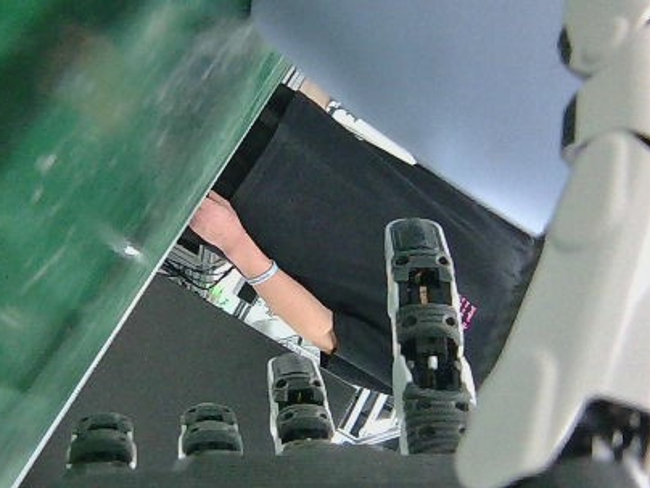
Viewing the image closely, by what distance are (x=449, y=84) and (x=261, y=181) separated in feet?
4.207

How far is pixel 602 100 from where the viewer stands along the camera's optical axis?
8.3cm

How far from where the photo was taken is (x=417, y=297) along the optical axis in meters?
0.192

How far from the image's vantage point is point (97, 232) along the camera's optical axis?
0.152 m

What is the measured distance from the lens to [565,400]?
0.227ft

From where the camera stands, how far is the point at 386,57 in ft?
0.533

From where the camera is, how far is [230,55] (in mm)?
185

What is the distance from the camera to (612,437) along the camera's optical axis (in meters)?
0.069

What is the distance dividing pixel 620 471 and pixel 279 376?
18.6 centimetres

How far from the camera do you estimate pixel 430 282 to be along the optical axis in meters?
0.192

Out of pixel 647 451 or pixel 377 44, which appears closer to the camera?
pixel 647 451

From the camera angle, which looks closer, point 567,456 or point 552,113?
point 567,456

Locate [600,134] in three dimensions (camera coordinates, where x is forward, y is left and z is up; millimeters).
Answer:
(81, -28, 11)

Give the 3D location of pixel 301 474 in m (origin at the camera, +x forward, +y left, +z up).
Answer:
(0.087, 0.003, -0.027)

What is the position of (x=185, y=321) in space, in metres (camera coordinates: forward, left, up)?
(0.573, 0.108, -0.060)

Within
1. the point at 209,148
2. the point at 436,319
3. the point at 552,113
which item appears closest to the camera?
the point at 552,113

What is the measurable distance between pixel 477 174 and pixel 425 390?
0.053 m

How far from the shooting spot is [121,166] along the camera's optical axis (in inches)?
5.36

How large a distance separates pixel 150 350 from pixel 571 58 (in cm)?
51.5

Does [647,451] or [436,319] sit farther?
[436,319]

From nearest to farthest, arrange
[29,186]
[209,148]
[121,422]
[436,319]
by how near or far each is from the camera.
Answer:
[29,186], [436,319], [121,422], [209,148]

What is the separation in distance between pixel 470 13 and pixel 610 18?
0.063 m
